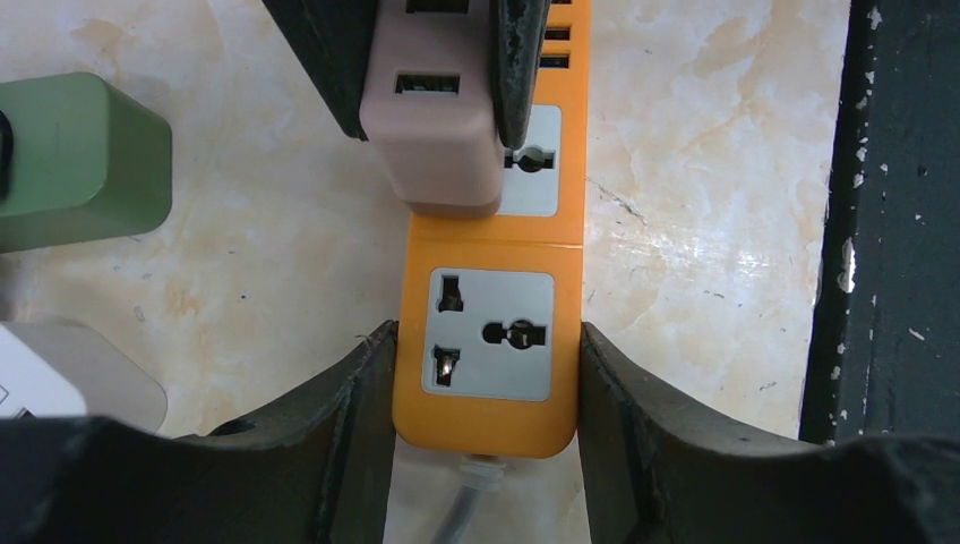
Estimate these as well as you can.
Question: How far away is the orange socket strip from the hand's fingertips (cm)? Number only.
Answer: 3.2

